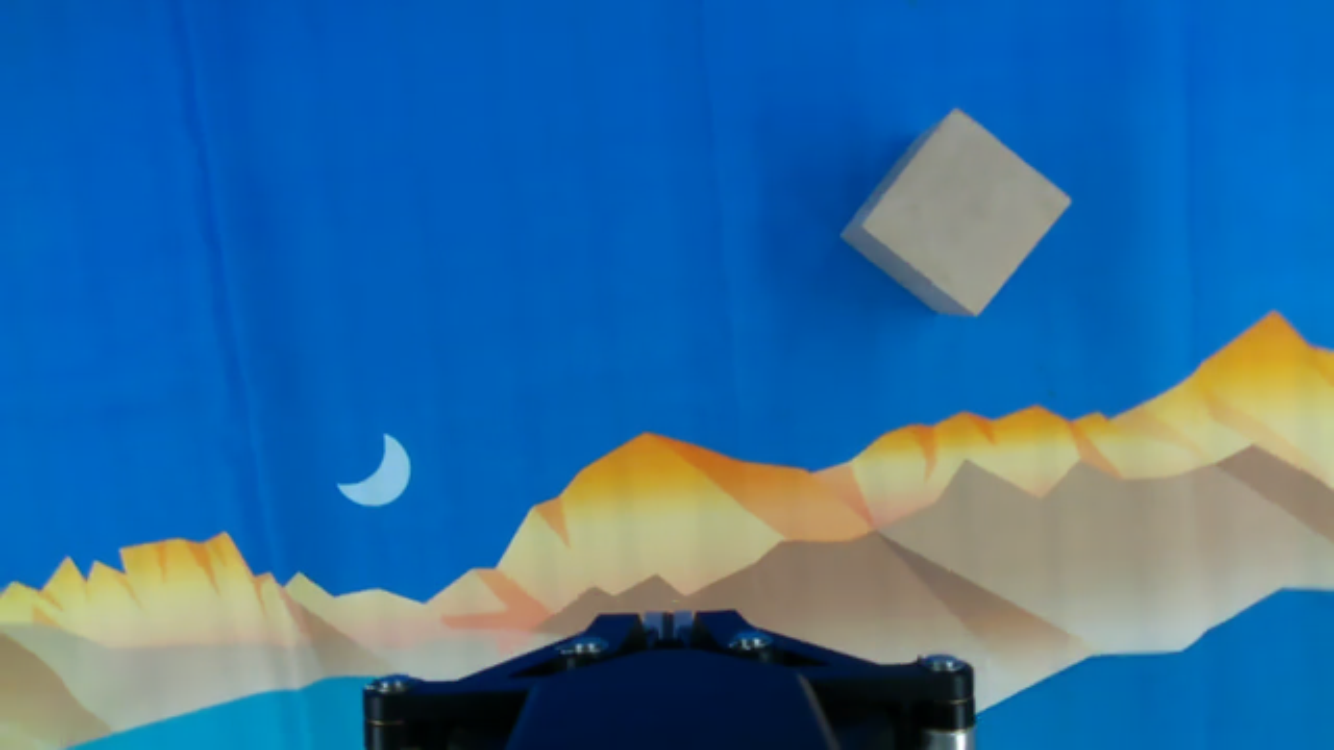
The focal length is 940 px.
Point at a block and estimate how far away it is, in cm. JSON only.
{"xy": [957, 213], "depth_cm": 37.4}
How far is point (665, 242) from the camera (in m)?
0.438
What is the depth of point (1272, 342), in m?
0.432
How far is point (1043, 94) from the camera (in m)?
0.426
